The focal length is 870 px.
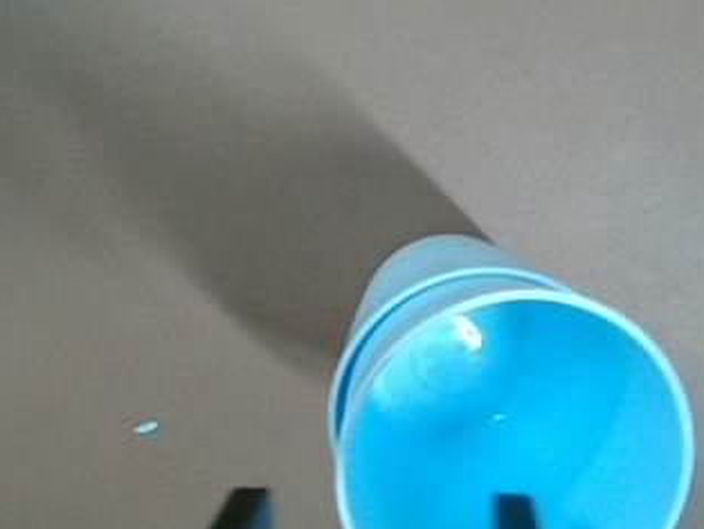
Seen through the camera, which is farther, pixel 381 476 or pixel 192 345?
pixel 192 345

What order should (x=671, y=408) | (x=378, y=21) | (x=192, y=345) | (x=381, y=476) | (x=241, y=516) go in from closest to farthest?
(x=241, y=516), (x=671, y=408), (x=381, y=476), (x=378, y=21), (x=192, y=345)

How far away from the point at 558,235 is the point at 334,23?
9.9cm

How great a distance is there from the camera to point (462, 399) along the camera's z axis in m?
0.285

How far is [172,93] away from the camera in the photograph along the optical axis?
27.4cm

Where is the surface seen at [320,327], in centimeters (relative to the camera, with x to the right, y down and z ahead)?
(-1.0, 2.1, 29.2)

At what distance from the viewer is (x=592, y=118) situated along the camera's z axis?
0.275 m

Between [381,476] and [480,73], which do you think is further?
[480,73]

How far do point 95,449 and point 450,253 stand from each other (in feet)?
0.459

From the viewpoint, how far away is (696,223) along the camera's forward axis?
0.283 m

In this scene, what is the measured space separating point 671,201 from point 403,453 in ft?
0.395

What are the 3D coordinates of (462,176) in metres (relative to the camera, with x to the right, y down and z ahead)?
(0.036, -0.028, 0.280)

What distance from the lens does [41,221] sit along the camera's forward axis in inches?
11.16

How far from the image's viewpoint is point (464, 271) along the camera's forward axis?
0.741 ft

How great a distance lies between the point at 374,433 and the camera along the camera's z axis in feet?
0.847

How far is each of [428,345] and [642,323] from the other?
0.075 metres

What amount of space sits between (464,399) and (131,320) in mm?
111

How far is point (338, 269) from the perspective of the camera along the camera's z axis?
0.287 meters

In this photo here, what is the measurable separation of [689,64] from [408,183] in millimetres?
99

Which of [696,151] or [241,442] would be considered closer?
[696,151]

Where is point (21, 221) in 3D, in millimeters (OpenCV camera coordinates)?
(-103, -14, 284)

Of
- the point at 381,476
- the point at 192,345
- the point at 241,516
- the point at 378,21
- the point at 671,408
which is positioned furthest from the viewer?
the point at 192,345

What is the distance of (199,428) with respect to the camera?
0.301 meters
